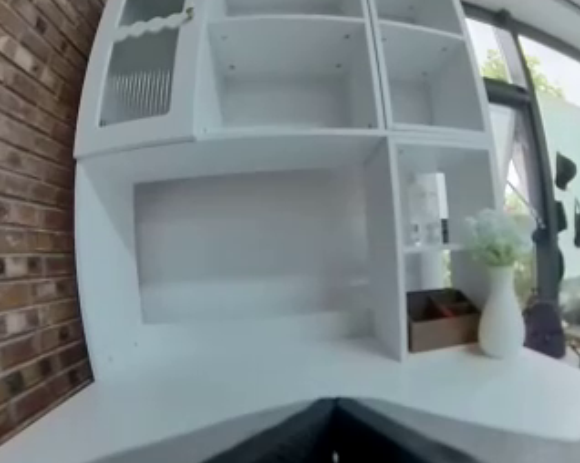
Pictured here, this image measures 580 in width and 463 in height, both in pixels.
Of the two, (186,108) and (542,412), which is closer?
(542,412)

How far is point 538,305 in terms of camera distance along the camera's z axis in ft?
3.17

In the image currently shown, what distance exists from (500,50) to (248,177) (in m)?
1.80

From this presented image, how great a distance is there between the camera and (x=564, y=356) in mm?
881

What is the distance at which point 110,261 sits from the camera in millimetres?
635

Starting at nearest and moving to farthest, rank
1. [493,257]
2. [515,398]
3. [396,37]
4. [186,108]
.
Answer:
[515,398], [493,257], [186,108], [396,37]

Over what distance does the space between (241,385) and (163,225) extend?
54.7 cm

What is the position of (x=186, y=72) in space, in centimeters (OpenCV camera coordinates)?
(-22.3, -34.3, 54.6)

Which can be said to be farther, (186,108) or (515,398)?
(186,108)

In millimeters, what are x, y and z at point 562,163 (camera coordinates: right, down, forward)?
(1622, -472, 1195)

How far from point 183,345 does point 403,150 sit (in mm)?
763

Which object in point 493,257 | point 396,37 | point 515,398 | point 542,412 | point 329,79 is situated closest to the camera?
point 542,412

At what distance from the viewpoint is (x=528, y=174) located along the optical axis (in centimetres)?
123.2

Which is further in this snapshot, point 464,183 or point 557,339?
point 557,339

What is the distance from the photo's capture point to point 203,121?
588 millimetres

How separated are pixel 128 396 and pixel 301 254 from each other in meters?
0.57

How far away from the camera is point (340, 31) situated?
61.5 cm

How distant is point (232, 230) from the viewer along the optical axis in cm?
82.5

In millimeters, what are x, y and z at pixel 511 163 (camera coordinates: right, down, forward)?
(1258, -432, 1287)

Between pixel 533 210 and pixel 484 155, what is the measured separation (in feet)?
3.57

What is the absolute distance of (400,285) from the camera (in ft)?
1.74

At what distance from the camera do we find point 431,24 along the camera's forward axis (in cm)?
72.2

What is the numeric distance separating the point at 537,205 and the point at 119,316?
191.6 cm
